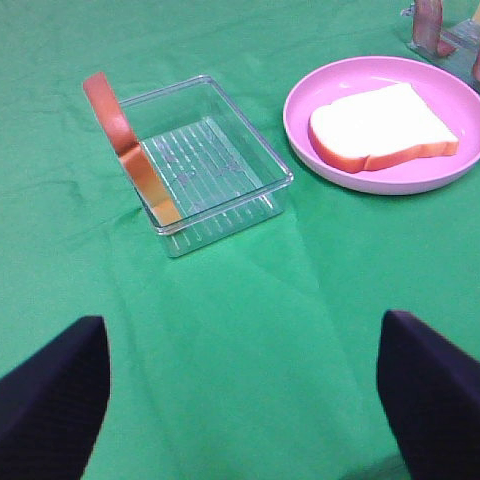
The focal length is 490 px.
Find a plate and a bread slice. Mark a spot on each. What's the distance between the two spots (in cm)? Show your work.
Plate: at (448, 95), depth ≈ 54.9 cm
Bread slice: at (379, 129), depth ≈ 50.6 cm
Offset in the image plane ≈ 9.8 cm
Depth offset = 54.9 − 50.6 = 4.3 cm
Total distance = √(offset in the image plane² + depth offset²) = √(9.8² + 4.3²) = 10.7 cm
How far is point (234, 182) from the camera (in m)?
0.502
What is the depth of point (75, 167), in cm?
53.3
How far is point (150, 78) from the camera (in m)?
0.639
